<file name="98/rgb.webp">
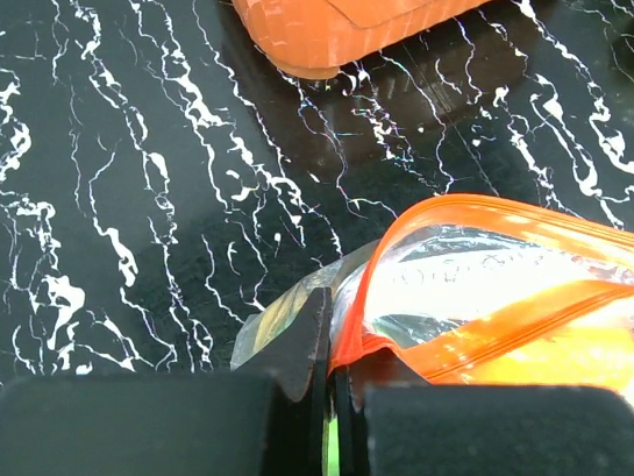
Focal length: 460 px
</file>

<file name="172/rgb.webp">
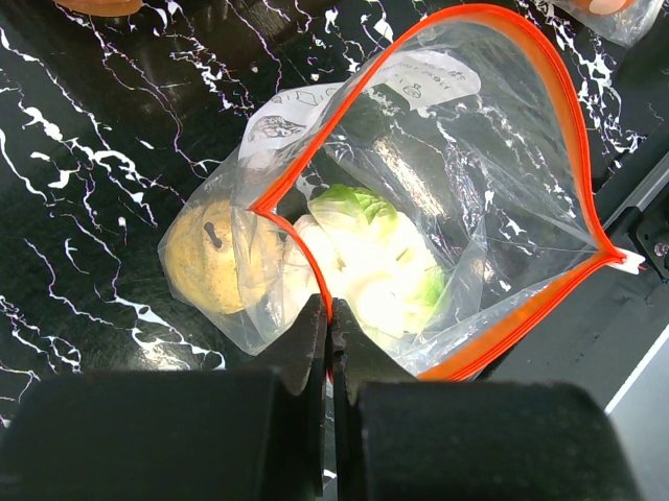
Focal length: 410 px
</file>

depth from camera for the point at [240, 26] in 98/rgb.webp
42.8 cm.

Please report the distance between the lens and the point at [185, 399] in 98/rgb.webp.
3.4 cm.

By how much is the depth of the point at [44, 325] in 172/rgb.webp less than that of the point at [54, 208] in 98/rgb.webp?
11.1 cm.

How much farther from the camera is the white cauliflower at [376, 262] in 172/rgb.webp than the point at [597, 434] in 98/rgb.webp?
23.1 cm.

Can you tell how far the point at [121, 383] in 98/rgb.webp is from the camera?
3.5 cm.

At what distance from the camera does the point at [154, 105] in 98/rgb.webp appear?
40.9 cm.

